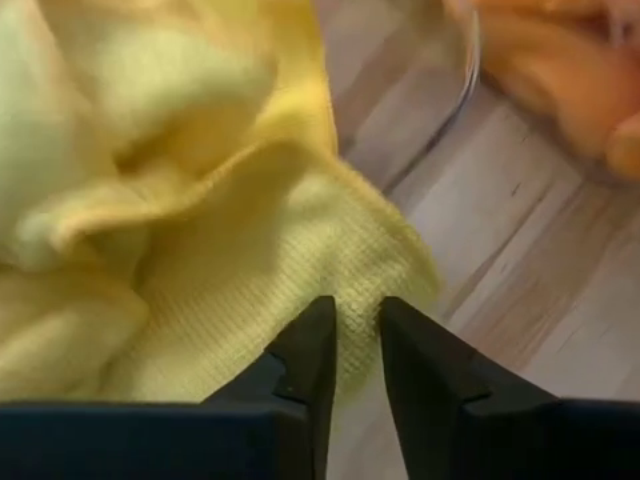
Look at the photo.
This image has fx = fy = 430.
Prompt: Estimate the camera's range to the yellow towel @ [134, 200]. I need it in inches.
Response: About 4.3 inches.

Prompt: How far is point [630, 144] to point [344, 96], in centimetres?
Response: About 13.2 centimetres.

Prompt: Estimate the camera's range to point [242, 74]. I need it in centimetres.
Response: About 11.8 centimetres.

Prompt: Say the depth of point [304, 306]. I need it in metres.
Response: About 0.112 metres.

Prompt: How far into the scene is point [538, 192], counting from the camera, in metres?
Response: About 0.198 metres.

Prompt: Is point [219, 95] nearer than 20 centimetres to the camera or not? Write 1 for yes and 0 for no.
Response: 1

